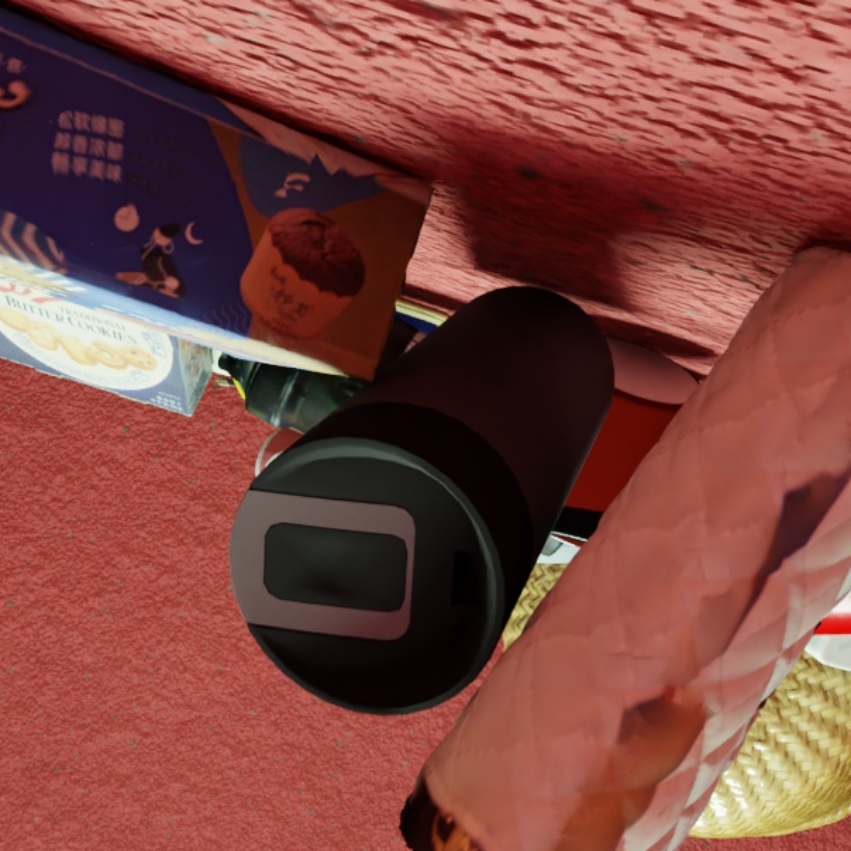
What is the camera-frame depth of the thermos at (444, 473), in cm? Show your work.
Edge pixels: (534, 286), (333, 704)
Physical span across the view: about 16.6 cm
Apparent span = sqrt((534 - 333)^2 + (704 - 286)^2) = 464 px
Focal length: about 1290 px
Distance from the camera = focal length * physical span / apparent span = 1290 * 16.6 / 464 = 46.2 cm
